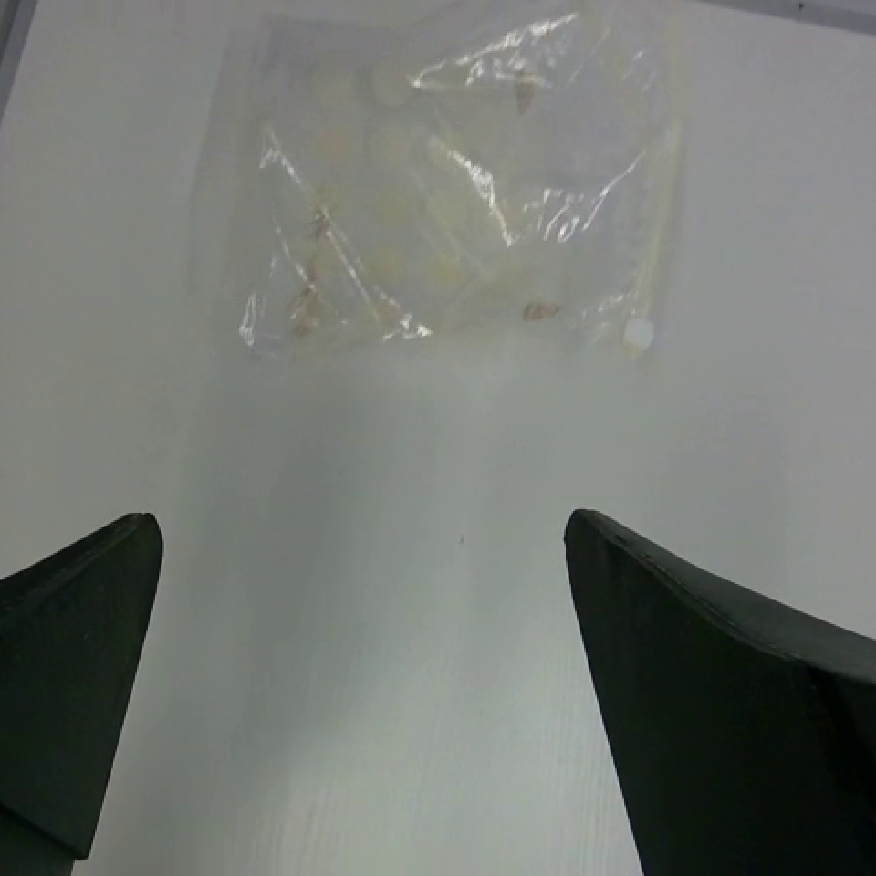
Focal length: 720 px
Measured left/right from the fingertips, the zip-top bag at (466, 183) sits 7.1 cm right.
The fingertips would draw level with the zip-top bag at (466, 183) after a forward move of 37.0 cm.
